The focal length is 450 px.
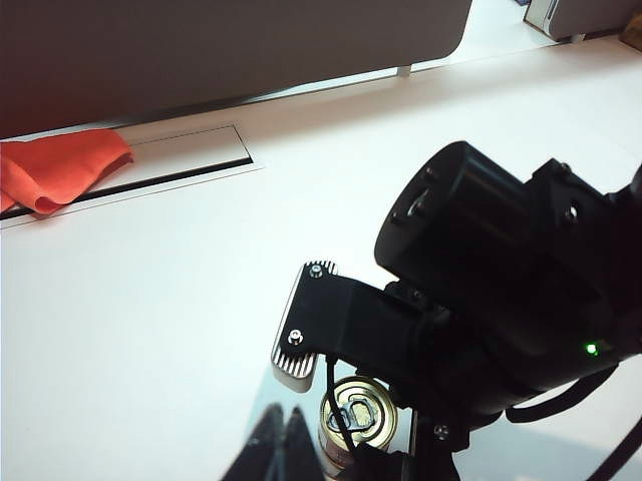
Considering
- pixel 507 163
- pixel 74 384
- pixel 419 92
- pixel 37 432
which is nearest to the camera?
pixel 37 432

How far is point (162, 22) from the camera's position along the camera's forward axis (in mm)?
549

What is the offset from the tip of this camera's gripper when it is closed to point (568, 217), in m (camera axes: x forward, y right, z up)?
(0.069, 0.095, 0.046)

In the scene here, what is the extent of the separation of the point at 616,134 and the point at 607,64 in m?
0.246

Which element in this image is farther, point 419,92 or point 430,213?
point 419,92

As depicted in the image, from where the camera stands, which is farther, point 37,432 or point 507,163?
point 507,163

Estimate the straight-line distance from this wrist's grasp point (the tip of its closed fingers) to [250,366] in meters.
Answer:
0.330

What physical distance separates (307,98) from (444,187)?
0.589 meters

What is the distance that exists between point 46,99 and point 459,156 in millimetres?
573

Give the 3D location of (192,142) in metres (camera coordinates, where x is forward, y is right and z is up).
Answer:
(0.626, -0.188, 0.136)

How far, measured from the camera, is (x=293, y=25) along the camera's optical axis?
62.0cm

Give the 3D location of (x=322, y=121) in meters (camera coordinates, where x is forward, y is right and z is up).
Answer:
(0.677, -0.011, 0.179)

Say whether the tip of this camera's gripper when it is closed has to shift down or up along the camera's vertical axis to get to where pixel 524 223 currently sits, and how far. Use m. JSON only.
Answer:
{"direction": "up", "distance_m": 0.044}

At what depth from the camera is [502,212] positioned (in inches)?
6.51

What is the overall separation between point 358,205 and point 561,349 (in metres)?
0.387

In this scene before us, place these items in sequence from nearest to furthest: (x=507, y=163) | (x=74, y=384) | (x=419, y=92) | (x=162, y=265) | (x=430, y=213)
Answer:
(x=430, y=213), (x=74, y=384), (x=162, y=265), (x=507, y=163), (x=419, y=92)

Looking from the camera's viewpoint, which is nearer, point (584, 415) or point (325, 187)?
point (584, 415)

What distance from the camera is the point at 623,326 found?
0.172 meters

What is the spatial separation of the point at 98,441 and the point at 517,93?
752 millimetres

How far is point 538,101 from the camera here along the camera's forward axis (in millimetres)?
748

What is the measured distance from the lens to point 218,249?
1.641ft

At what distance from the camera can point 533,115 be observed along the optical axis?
28.26 inches

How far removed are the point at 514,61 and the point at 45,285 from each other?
2.689 ft

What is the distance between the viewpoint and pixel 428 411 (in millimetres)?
243

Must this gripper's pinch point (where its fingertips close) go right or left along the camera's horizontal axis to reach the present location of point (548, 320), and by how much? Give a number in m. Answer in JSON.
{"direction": "right", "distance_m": 0.095}

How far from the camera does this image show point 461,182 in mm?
167

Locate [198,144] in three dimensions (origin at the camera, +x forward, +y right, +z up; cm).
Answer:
(62.3, -18.0, 13.3)
